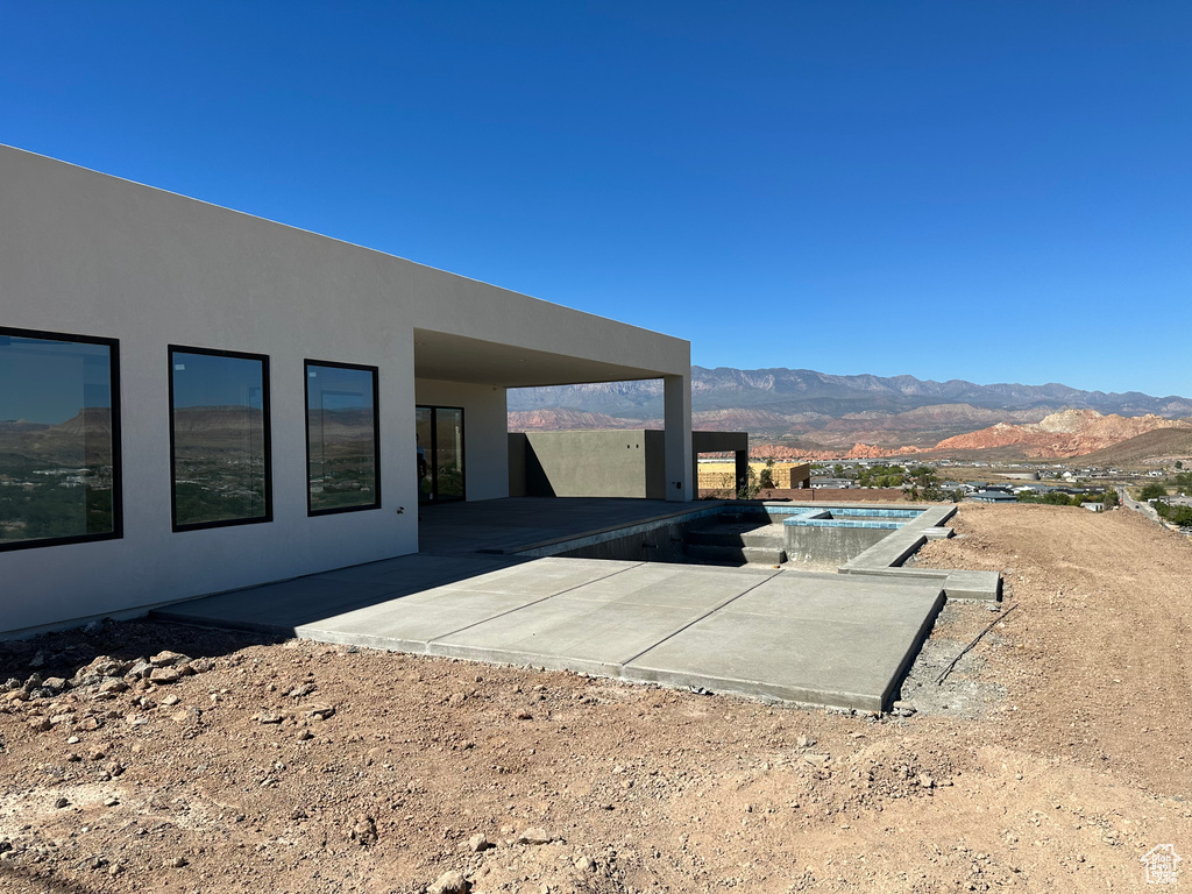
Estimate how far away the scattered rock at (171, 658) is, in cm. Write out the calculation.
Opposite edges: (150, 663), (191, 658)
Actual span ≈ 27.3 cm
Apparent span = sqrt((191 - 150)^2 + (663 - 658)^2) = 41 px
Focal length ≈ 730 px
Distance from the camera = focal length * actual span / apparent span = 730 * 27.3 / 41 = 486.1 cm
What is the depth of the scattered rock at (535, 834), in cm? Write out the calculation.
Opposite edges: (518, 837), (552, 837)
Actual span ≈ 12.2 cm
Apparent span = 552 - 518 = 34 px
Distance from the camera = focal length * actual span / apparent span = 730 * 12.2 / 34 = 261.9 cm
